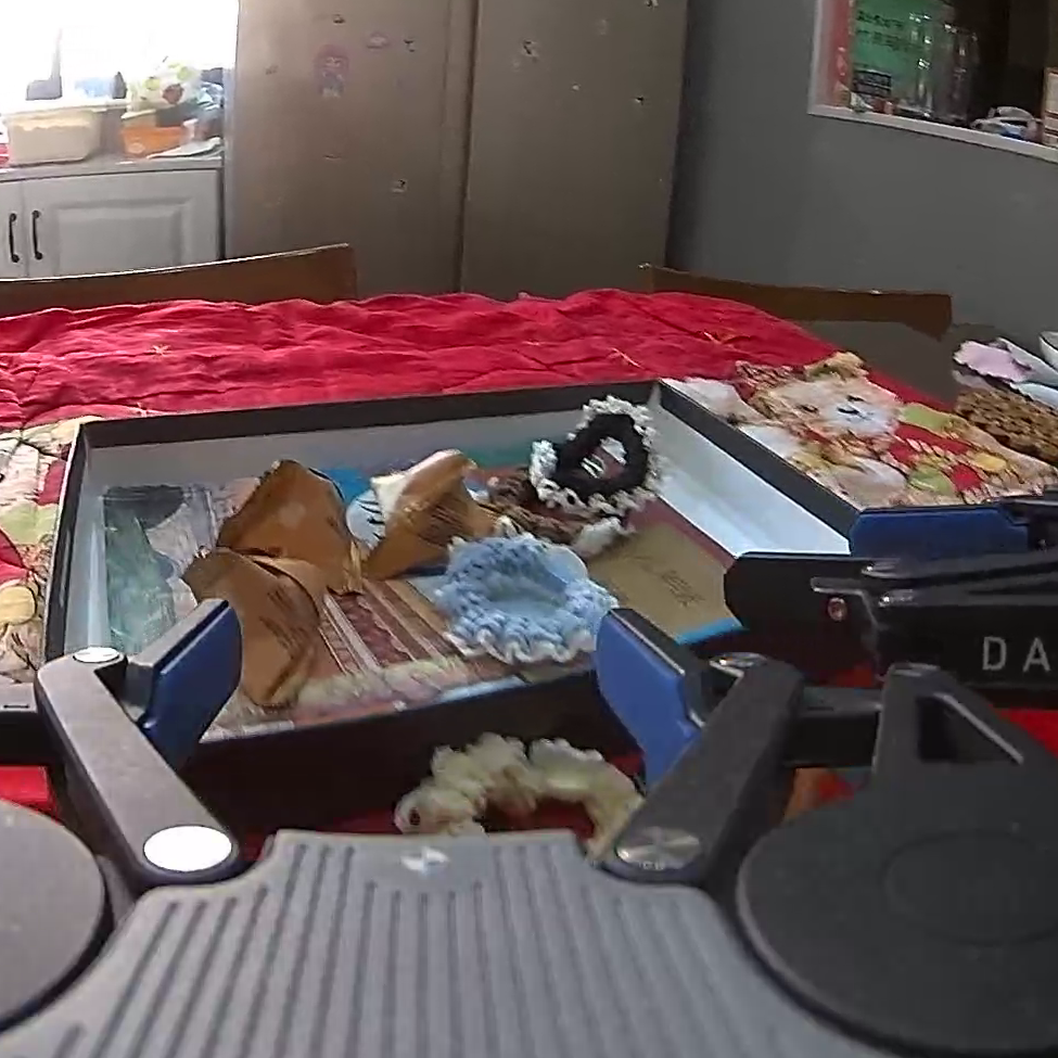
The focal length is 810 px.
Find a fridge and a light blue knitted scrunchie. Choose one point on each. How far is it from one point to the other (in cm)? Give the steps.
Fridge: at (471, 15), depth ≈ 139.1 cm
Light blue knitted scrunchie: at (514, 596), depth ≈ 29.1 cm
Offset across the image ≈ 83.2 cm
Depth offset = 139.1 - 29.1 = 110.0 cm
Total distance = √(offset across the image² + depth offset²) = √(83.2² + 110.0²) = 137.9 cm
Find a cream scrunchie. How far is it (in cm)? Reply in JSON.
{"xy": [514, 780], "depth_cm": 21.1}
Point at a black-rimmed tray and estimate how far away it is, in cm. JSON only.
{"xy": [66, 514], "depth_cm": 29.2}
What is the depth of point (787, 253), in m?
1.399
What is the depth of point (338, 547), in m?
0.314
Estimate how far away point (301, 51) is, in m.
1.343
